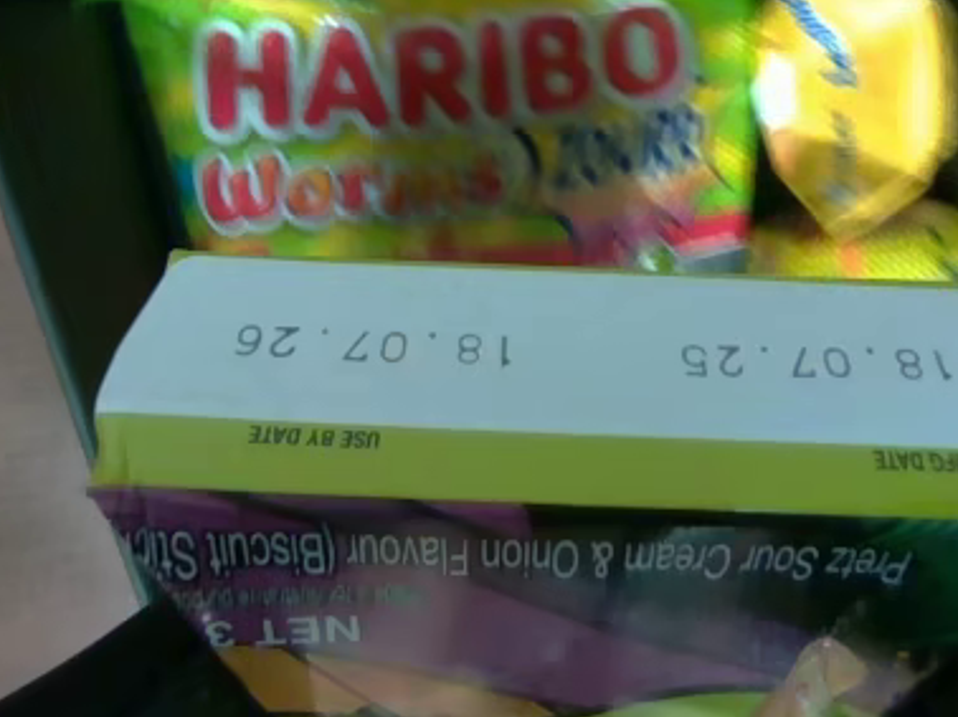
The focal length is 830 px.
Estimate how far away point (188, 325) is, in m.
0.062
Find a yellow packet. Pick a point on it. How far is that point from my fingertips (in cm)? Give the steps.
Where the fingertips would meet: pixel (569, 558), depth ≈ 9.5 cm
Yellow packet: pixel (857, 89), depth ≈ 17.9 cm
Forward = object depth − fingertip depth = 17.9 − 9.5 = 8.4 cm
Right of the fingertips ≈ 6.2 cm
Down from the fingertips ≈ -7.2 cm
Total distance = √(forward² + right² + down²) = √(8.4² + 6.2² + (-7.2)²) = 12.7 cm
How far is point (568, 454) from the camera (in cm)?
5.6
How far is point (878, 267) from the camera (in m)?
0.178
